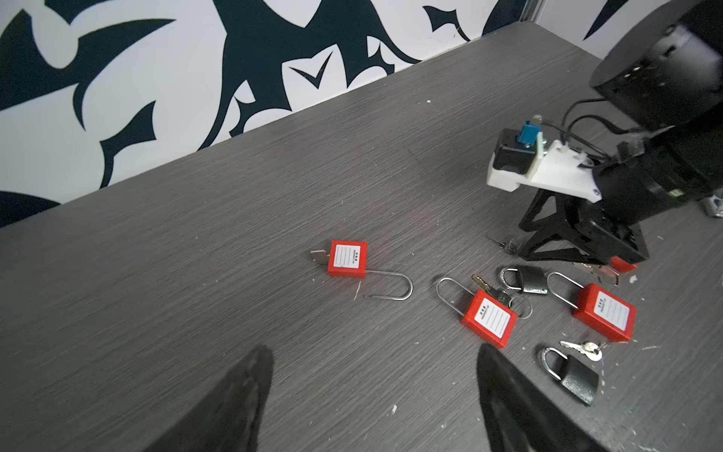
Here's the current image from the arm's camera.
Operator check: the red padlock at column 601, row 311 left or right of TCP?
I'm going with right.
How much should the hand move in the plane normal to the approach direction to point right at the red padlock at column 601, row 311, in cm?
Go 25.2 centimetres right and 12.2 centimetres down.
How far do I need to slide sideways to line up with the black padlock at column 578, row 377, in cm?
Just about 20.8 centimetres right.
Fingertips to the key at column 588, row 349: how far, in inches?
approx 12.1 inches
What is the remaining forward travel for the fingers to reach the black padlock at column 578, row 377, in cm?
Roughly 9.3 centimetres.
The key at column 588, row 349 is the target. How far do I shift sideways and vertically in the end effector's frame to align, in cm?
It's 23.6 centimetres right and 15.5 centimetres down.
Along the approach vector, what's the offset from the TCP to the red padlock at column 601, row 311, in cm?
13.6 centimetres ahead.
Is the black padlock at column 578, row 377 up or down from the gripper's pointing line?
Move down.
